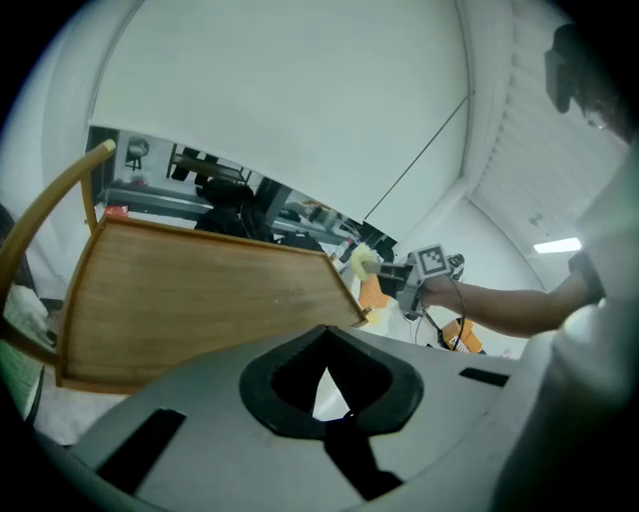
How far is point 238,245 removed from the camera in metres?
0.34

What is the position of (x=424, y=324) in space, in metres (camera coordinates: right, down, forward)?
(2.154, 1.487, 2.638)

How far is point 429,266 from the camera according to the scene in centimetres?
26.8

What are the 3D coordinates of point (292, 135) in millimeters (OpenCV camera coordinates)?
(-122, -482, 518)

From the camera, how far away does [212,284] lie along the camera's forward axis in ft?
0.79

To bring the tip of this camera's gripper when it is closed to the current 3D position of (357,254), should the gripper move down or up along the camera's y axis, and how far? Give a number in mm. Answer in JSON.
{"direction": "up", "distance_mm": 51}

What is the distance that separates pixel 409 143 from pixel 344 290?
1143 mm

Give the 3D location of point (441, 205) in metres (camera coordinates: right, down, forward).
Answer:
(2.145, -0.862, 2.224)

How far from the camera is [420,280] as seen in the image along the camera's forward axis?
0.905 feet

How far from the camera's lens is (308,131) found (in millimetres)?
535

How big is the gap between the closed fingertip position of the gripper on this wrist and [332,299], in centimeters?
33.2

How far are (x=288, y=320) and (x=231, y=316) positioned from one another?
11.3cm

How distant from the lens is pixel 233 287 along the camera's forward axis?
0.27 m

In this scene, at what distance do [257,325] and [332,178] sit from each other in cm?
80.8

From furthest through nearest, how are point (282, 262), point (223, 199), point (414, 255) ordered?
point (223, 199) > point (282, 262) > point (414, 255)

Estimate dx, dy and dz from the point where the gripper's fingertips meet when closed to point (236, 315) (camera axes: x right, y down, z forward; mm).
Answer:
(-158, 55, 123)

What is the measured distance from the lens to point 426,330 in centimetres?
253.3

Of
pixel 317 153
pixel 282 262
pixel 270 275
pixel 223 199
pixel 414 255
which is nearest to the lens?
pixel 414 255

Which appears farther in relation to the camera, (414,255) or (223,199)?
(223,199)

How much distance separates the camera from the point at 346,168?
2.610 ft

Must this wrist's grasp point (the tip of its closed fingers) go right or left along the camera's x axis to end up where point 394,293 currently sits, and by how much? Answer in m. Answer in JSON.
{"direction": "right", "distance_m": 0.165}

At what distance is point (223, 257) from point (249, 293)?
3.87 inches

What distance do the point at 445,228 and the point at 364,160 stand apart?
9.943 ft

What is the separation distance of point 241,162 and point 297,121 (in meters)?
0.27

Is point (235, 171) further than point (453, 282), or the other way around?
point (235, 171)

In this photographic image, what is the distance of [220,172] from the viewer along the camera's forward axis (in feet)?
3.49

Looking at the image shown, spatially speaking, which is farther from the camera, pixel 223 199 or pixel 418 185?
pixel 418 185
